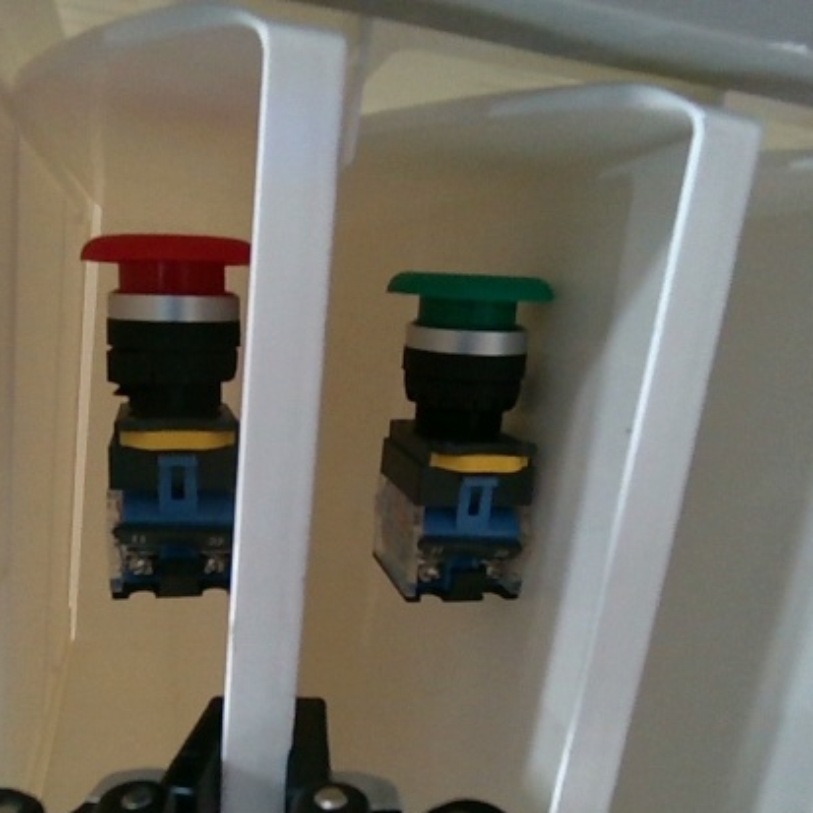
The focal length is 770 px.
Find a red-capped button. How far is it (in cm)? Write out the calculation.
Location: (160, 264)
Edges: (165, 235), (165, 294)
Apparent span = 294 - 235 = 59 px
Physical span ≈ 1.2 cm
Distance from the camera = focal length * physical span / apparent span = 770 * 1.2 / 59 = 15.7 cm
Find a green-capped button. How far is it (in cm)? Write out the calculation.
Location: (471, 304)
Edges: (468, 330), (471, 275)
Apparent span = sqrt((471 - 468)^2 + (330 - 275)^2) = 55 px
Physical span ≈ 1.3 cm
Distance from the camera = focal length * physical span / apparent span = 770 * 1.3 / 55 = 18.2 cm
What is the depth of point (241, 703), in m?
0.128
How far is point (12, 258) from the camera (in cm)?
19.3
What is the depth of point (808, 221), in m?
0.183
